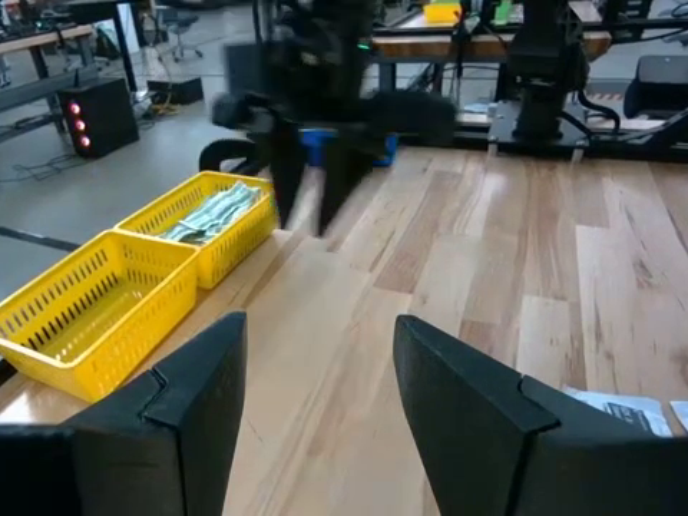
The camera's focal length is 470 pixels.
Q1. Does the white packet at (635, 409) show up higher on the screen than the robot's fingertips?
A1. no

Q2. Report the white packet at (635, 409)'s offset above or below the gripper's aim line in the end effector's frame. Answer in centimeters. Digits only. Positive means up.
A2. -13.4

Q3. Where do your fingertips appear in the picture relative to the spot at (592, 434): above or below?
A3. above

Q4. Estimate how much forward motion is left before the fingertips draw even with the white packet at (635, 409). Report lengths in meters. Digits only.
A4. 0.150

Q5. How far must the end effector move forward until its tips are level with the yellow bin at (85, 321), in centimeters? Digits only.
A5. 28.1

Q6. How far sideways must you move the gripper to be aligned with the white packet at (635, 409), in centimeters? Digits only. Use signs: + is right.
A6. +21.5

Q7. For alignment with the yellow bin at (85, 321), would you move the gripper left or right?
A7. left

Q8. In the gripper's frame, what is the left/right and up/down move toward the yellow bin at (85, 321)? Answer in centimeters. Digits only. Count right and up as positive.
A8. (-19.2, -13.9)

